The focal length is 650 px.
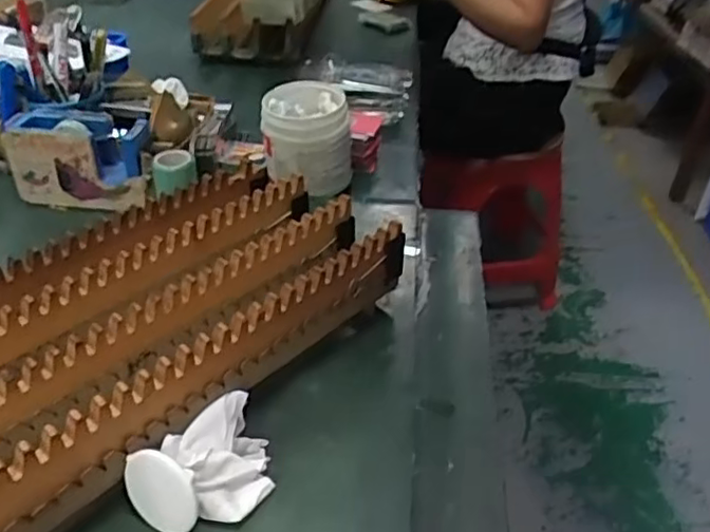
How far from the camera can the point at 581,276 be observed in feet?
6.15

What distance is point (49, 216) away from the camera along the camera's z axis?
658mm

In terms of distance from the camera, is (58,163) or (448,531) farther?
(58,163)

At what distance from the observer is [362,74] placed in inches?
35.82

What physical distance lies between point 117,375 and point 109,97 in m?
0.43

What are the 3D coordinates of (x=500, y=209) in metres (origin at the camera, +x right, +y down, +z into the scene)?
(0.351, -0.137, 1.561)

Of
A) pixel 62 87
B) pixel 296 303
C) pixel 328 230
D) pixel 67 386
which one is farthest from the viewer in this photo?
pixel 62 87

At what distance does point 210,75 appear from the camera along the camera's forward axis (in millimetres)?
1080

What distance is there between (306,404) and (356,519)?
0.301ft

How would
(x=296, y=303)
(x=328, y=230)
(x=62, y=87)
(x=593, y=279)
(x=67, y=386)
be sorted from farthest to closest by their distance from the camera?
1. (x=593, y=279)
2. (x=62, y=87)
3. (x=328, y=230)
4. (x=296, y=303)
5. (x=67, y=386)

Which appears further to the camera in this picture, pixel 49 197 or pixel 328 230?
pixel 49 197

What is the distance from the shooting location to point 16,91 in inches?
26.96

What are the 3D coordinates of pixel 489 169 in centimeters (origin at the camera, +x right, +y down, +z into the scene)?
(30.9, -22.2, 148.1)

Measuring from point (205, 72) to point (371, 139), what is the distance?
0.43 meters

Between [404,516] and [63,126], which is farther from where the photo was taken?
[63,126]

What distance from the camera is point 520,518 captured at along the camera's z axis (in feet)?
4.04

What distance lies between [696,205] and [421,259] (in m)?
1.91

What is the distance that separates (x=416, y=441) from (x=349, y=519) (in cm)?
7.8

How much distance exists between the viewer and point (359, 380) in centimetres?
48.5

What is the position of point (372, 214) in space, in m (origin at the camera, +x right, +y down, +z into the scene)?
(0.018, -0.054, 0.681)

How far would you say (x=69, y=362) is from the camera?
395 mm

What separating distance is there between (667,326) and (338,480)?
1.53 metres

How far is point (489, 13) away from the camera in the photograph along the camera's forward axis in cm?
132.4
